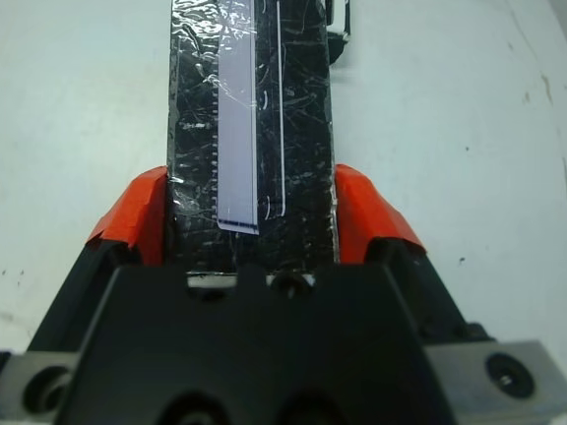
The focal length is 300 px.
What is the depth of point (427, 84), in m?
0.208
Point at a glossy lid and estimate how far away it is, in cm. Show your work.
Pixel: (249, 99)
Opposite edges: (169, 115), (330, 112)
Apparent size = sqrt((330 - 169)^2 + (115 - 112)^2) = 161 px
Physical size: about 6.4 cm
Distance = focal length * physical size / apparent size = 300 * 6.4 / 161 = 11.9 cm
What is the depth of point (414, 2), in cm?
24.4
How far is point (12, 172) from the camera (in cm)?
16.9
